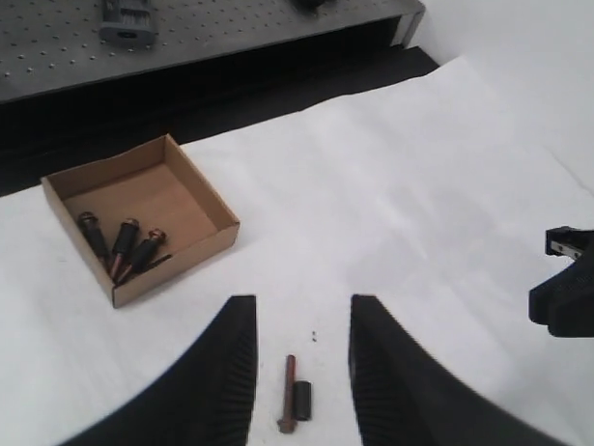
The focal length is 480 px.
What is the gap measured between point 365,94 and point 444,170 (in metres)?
0.179

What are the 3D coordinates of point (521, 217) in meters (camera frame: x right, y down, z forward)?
(0.333, -0.008, 0.712)

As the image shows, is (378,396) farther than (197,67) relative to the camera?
No

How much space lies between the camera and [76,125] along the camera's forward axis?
1.969ft

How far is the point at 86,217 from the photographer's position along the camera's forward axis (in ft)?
1.689

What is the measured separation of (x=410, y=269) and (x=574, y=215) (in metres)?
0.323

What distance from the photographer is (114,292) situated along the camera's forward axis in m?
0.458

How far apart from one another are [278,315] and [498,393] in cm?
26.3

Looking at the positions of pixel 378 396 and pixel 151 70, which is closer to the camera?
pixel 378 396

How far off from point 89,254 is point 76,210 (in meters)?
0.091

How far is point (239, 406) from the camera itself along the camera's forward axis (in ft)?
0.307

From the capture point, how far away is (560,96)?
0.767 m

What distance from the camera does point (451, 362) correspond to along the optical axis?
55.5cm

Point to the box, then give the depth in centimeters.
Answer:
[178,264], 50.5 centimeters

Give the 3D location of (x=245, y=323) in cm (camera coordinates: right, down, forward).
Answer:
(-1.1, 2.1, 10.0)

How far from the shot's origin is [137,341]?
0.479 m

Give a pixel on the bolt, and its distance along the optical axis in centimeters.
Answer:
[288, 393], 48.0 centimeters

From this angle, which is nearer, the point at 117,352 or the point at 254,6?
the point at 117,352

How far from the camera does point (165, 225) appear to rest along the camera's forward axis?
0.553 m
